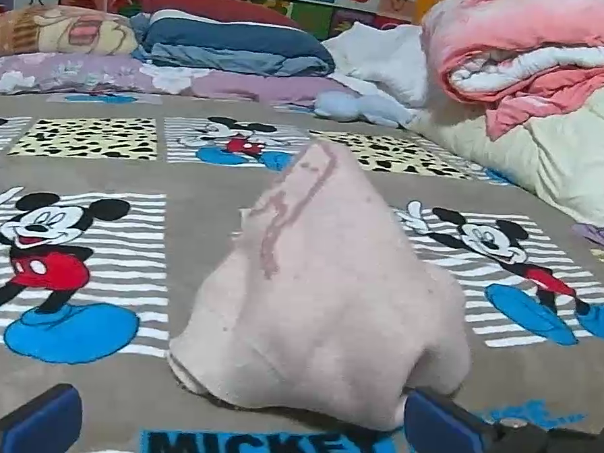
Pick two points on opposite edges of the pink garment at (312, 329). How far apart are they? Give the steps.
Actual span ~ 17.0 cm
Opposite edges: (229, 405), (410, 242)
Span in pixels = sqrt((410 - 229)**2 + (405 - 242)**2) = 244 px
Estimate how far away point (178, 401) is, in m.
0.343
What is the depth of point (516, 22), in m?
0.892
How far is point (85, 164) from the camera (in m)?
0.743
